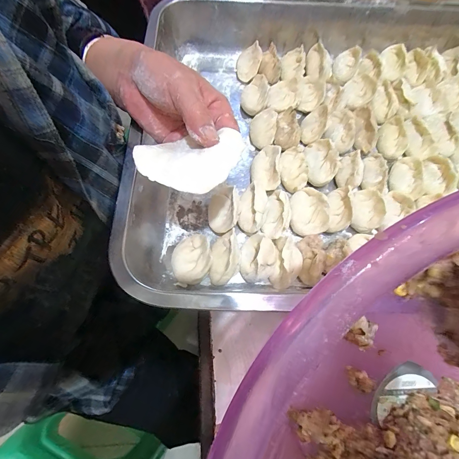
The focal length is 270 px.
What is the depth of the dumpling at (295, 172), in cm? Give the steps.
Edges: (287, 149), (298, 190)
Physical size: about 5.0 cm
Size in the image = sqrt((298 - 287)^2 + (190 - 149)^2) = 42 px
Depth = focal length * physical size / size in the image = 270 * 5.0 / 42 = 32.1 cm
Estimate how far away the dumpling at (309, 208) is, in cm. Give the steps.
Edges: (308, 187), (308, 235)
Physical size: about 5.4 cm
Size in the image = 235 - 187 = 48 px
Depth = focal length * physical size / size in the image = 270 * 5.4 / 48 = 30.4 cm
